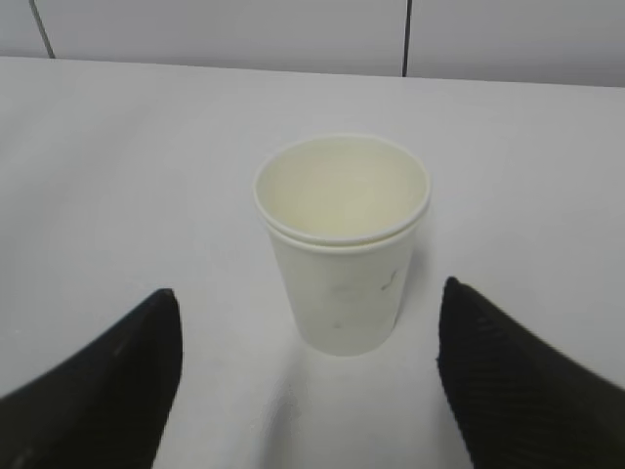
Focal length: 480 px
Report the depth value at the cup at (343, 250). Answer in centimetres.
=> About 17.8 centimetres.
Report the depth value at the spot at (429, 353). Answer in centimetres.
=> About 23.6 centimetres.
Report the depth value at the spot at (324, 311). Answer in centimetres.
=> About 21.1 centimetres.
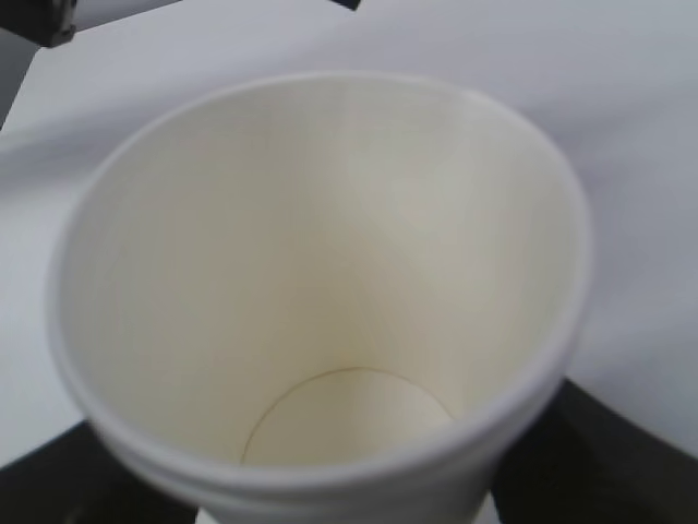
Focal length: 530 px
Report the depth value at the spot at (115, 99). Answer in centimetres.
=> About 46.5 centimetres.
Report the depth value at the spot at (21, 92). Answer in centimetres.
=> About 51.8 centimetres.
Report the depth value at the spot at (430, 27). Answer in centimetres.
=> About 44.3 centimetres.
